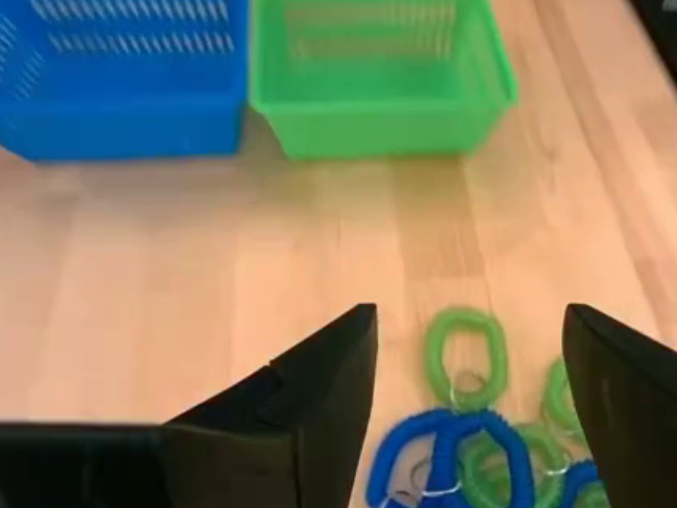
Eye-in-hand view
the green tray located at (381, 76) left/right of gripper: left
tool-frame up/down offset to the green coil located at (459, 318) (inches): down by 3
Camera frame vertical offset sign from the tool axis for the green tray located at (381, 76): up
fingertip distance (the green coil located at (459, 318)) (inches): 7
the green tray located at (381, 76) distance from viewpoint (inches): 15
